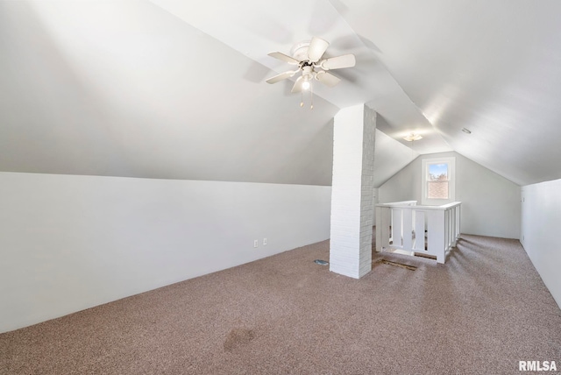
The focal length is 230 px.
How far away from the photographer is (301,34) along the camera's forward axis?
1905 mm

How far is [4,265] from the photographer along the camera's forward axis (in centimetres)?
204

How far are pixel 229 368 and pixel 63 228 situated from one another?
2120mm

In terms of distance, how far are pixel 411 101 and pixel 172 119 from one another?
3.01m

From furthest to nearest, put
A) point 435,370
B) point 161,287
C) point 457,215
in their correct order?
point 457,215, point 161,287, point 435,370

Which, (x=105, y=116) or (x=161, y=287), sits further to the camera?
(x=161, y=287)

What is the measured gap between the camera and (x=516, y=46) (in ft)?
3.36

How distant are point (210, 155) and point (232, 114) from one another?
672 millimetres

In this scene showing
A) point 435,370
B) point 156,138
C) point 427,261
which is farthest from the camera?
point 427,261

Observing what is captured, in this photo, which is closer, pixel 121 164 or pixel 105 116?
pixel 105 116

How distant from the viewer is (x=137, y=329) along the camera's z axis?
84.1 inches

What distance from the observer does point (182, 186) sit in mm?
3221

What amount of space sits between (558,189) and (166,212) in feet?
15.3

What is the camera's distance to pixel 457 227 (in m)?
5.72

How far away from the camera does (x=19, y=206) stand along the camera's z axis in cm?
210

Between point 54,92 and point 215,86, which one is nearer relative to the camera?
point 54,92

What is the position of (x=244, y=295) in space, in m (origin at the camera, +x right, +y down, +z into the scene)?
(-0.44, 1.31, 2.80)

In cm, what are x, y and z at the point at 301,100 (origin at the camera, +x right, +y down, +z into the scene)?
(29, -117, 311)

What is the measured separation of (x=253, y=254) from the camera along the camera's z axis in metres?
4.13

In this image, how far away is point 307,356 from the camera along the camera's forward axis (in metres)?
1.79

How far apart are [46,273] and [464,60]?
3821mm

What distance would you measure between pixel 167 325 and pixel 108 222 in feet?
4.33

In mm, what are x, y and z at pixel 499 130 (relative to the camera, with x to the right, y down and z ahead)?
(2269, -587, 2396)
